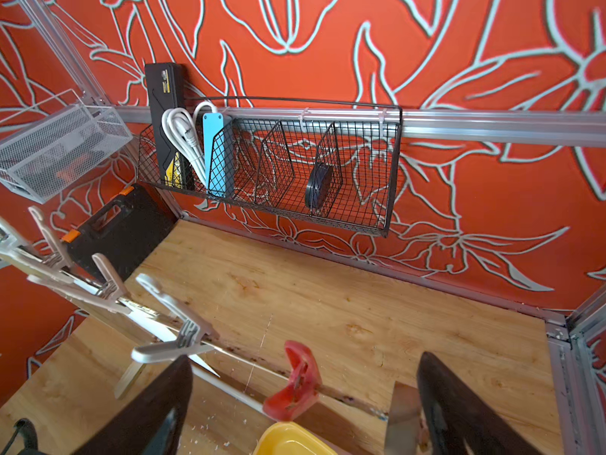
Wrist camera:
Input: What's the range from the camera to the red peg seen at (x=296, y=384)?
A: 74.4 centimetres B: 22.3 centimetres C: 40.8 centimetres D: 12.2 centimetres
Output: D: 12.2 centimetres
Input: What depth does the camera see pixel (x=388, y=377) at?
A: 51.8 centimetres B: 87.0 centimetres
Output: A: 51.8 centimetres
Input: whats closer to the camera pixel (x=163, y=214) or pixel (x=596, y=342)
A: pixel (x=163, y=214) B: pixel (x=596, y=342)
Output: B: pixel (x=596, y=342)
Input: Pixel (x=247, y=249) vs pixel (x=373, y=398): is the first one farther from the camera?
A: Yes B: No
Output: A: Yes
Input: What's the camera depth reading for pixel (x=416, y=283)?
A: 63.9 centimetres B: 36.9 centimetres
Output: A: 63.9 centimetres
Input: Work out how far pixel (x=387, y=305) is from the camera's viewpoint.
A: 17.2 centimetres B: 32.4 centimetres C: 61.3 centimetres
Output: C: 61.3 centimetres
